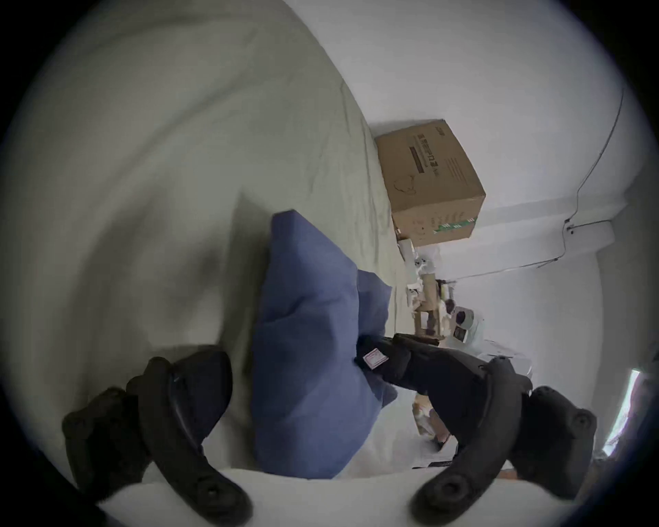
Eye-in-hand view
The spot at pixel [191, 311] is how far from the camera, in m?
0.075
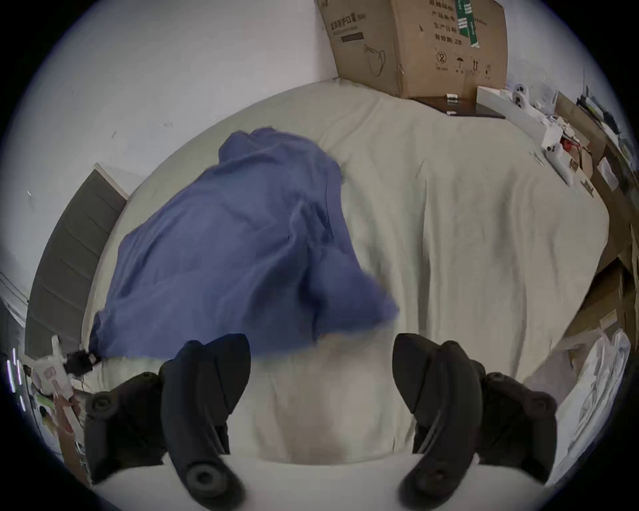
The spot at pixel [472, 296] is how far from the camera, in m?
0.130
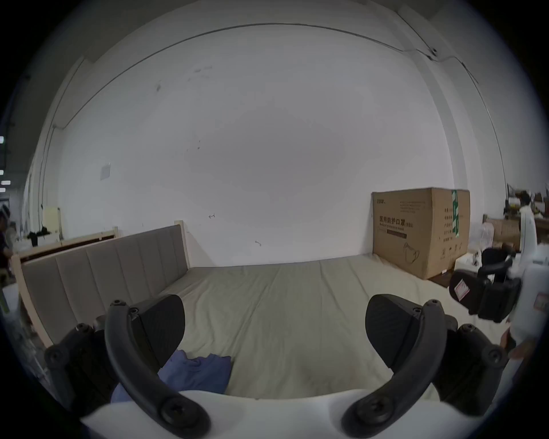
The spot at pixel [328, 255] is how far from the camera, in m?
1.178
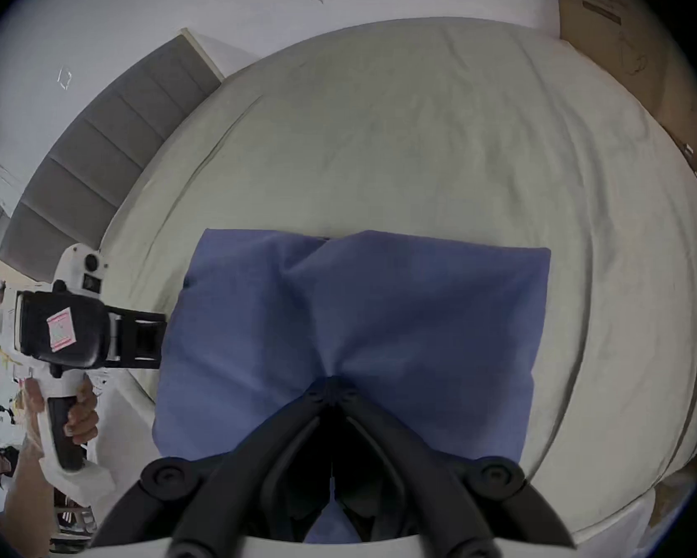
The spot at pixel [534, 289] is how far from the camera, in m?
0.108
